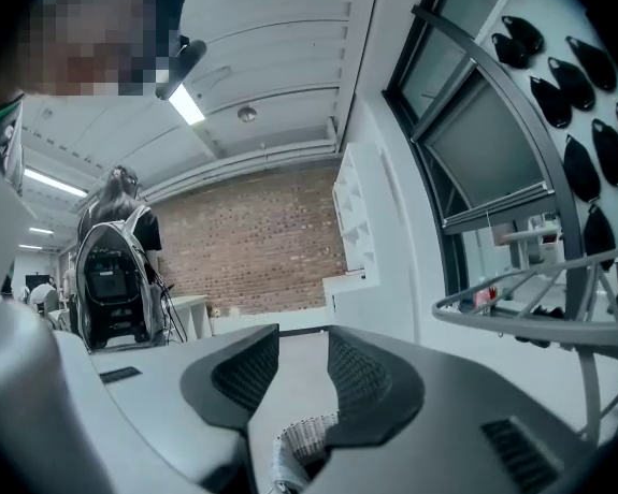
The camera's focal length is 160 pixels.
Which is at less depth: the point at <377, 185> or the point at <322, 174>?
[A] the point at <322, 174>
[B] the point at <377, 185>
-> B
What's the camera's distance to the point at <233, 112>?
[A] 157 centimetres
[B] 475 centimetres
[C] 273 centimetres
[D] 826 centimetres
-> A
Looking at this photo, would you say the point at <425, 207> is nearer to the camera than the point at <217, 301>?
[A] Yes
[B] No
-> A
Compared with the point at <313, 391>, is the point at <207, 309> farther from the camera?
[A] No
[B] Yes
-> B
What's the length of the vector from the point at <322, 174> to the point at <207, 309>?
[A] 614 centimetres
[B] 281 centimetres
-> B
